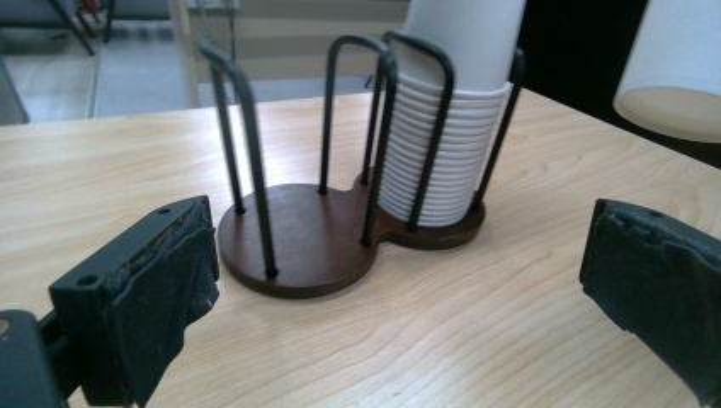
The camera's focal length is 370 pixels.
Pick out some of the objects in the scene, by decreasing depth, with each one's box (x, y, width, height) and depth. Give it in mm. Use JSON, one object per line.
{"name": "white paper cup", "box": [379, 189, 95, 39], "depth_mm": 259}
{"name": "white paper cup", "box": [386, 177, 78, 34], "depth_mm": 251}
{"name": "white paper cup", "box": [384, 167, 96, 23], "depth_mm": 249}
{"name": "wooden cup holder", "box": [201, 31, 323, 267], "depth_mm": 238}
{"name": "white paper cup", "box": [389, 139, 96, 33], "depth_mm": 234}
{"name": "white paper cup", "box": [395, 134, 93, 26], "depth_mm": 233}
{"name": "white paper cup", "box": [391, 112, 107, 31], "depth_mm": 232}
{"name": "white paper cup", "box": [395, 104, 105, 25], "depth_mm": 229}
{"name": "white paper cup", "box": [395, 94, 108, 28], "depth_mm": 223}
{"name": "white paper cup", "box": [398, 71, 112, 31], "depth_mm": 213}
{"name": "white paper cup", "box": [398, 0, 127, 92], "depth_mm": 197}

